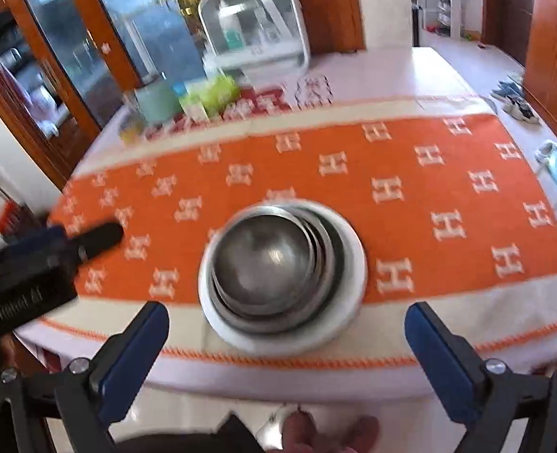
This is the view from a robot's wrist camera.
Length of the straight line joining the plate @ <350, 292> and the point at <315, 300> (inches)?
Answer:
2.6 in
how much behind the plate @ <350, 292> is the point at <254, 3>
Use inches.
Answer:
9.9 in
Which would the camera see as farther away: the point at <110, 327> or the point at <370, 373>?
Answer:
the point at <110, 327>
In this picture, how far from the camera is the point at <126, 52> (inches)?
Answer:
31.1 in
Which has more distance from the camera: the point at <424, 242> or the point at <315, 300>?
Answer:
the point at <424, 242>
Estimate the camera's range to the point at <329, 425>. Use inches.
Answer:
32.9 in
